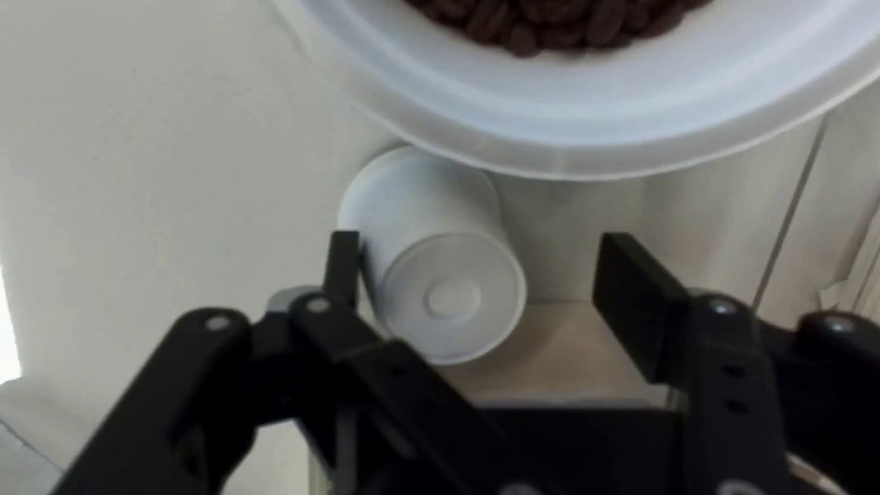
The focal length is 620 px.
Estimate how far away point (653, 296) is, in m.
0.133
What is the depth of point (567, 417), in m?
0.093
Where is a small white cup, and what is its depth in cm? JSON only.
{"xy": [444, 275], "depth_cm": 14.6}
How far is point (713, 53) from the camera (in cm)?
12.9
